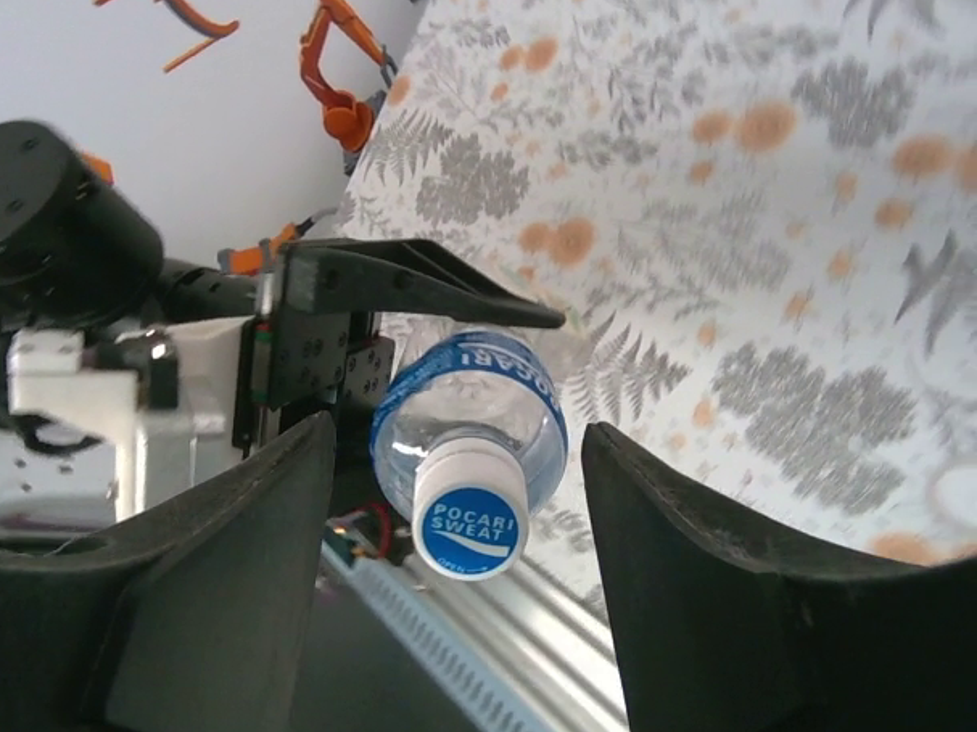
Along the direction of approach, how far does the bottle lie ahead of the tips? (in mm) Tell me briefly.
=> The bottle is 12 mm ahead.
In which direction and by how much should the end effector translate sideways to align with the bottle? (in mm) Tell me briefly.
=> About 3 mm to the right, I think.
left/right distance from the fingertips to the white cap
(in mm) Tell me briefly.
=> Roughly 3 mm to the right for the white cap.
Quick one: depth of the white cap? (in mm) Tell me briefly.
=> Roughly 157 mm from the viewpoint.
